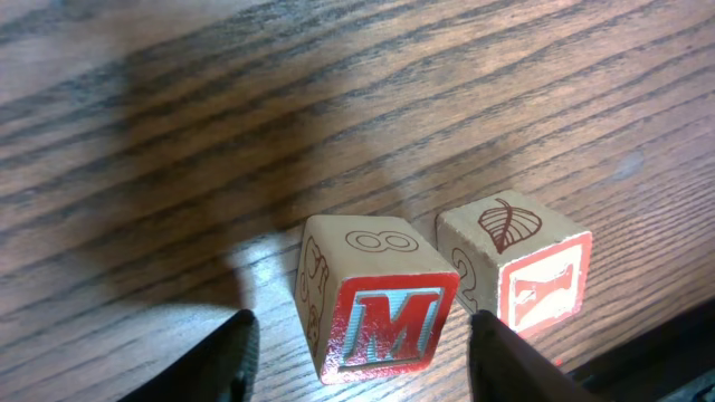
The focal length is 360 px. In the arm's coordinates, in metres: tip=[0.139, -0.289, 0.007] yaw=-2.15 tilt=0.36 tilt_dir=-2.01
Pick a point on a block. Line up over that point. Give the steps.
Block: at (375, 280)
Spot straight below the gripper: (355, 330)
Error right in the image ~ 0.000 m
Error up in the image ~ 0.024 m
Image right, in the arm's axes = (cos(yaw), sin(yaw)) = (cos(-2.15), sin(-2.15)) = (-0.547, -0.837)
Image up, in the arm's axes = (-sin(yaw), cos(yaw)) = (0.837, -0.547)
Move = error right * image right + error up * image up = 0.000 * (-0.547, -0.837) + 0.024 * (0.837, -0.547) = (0.020, -0.013) m
Goal = tip + move = (0.139, -0.289) + (0.020, -0.013) = (0.159, -0.302) m
Length of the move = sqrt(0.020**2 + (-0.013)**2) = 0.024 m
Lined up to begin with (within 0.02 m)? 0.024 >= 0.02, so no
